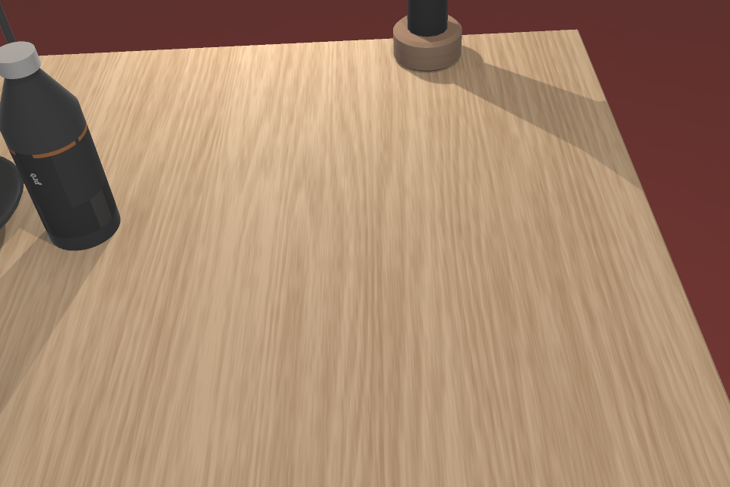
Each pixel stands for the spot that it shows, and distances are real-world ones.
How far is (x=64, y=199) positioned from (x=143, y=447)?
0.219 m

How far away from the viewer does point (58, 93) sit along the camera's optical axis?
1.929ft

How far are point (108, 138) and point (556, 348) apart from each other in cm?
48.2

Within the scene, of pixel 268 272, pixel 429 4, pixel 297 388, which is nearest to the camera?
pixel 297 388

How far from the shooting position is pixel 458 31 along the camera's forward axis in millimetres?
827

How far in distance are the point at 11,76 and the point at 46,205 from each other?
0.367 ft

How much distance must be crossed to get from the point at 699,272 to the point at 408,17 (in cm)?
112.8

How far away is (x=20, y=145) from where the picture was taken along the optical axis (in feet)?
1.925

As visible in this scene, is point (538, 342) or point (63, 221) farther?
point (63, 221)

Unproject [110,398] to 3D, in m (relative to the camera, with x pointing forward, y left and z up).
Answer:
(0.554, 0.181, -0.110)

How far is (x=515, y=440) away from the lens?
20.23 inches

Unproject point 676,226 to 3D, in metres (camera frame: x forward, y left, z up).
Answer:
(1.778, -0.710, 0.039)

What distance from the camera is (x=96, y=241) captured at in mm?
664

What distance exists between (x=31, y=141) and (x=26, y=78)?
46mm

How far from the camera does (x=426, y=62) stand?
82.3 centimetres

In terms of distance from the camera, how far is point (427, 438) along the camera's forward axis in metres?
0.518

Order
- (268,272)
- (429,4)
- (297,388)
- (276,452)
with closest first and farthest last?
(276,452), (297,388), (268,272), (429,4)

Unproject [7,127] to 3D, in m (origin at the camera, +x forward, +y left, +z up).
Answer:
(0.581, 0.266, 0.086)

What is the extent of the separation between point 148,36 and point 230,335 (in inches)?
84.46

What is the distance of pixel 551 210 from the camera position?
671mm

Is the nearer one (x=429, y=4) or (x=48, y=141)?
(x=48, y=141)

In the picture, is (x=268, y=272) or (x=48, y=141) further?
(x=268, y=272)

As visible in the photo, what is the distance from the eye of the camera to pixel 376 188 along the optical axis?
0.703m
